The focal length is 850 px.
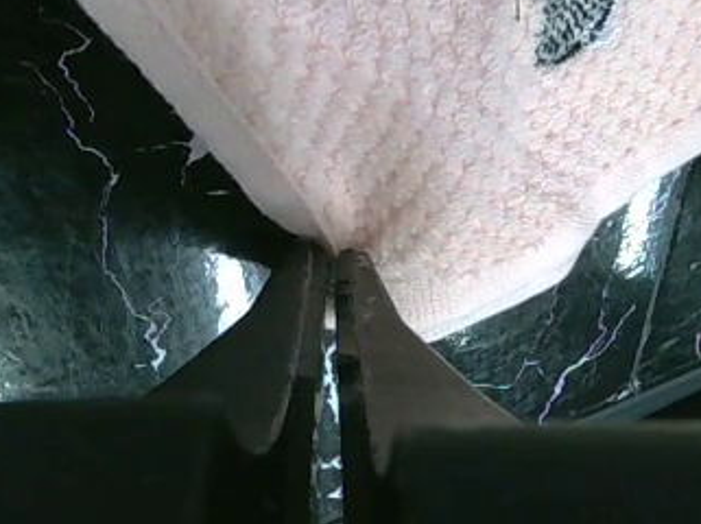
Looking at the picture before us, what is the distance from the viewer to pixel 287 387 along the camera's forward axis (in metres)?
0.087

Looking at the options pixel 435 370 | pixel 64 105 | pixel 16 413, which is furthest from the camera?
pixel 64 105

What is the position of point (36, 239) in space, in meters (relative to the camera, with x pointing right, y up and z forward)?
(-0.047, 0.004, 0.127)

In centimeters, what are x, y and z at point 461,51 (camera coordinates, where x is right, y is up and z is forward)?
(1.7, 3.2, 12.8)

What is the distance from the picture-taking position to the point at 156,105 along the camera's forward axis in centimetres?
12.0

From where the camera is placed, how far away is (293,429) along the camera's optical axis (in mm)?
74

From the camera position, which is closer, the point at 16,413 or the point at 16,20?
the point at 16,413

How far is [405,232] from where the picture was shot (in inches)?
5.81

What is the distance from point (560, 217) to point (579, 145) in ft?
0.051

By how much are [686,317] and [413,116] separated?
12.5cm

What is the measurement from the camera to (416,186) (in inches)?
5.59

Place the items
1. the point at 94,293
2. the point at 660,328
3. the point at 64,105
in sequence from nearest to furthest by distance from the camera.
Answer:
the point at 64,105, the point at 94,293, the point at 660,328

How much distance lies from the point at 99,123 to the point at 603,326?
0.137 m

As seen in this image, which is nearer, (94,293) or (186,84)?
(186,84)

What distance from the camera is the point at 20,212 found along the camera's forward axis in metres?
0.123

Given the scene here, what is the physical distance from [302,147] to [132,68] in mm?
28

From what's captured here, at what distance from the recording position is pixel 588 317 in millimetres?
204

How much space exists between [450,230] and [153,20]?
0.214ft

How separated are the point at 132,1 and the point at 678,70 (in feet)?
0.315

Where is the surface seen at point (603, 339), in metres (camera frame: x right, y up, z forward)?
(0.062, -0.019, 0.213)

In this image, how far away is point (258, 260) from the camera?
5.84 inches

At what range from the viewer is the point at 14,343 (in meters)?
0.139

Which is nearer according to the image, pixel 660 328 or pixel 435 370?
pixel 435 370
